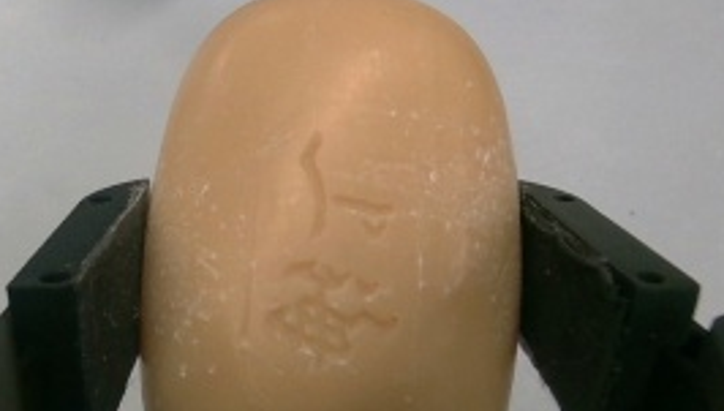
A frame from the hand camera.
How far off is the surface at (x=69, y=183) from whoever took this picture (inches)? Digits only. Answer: 7
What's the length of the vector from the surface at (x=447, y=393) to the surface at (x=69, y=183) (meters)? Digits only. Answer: 0.16
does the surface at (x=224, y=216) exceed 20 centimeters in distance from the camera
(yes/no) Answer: No
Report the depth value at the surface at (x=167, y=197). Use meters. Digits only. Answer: 0.08
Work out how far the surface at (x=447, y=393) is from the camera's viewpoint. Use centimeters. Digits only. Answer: 8
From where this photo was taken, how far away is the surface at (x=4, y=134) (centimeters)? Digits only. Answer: 19
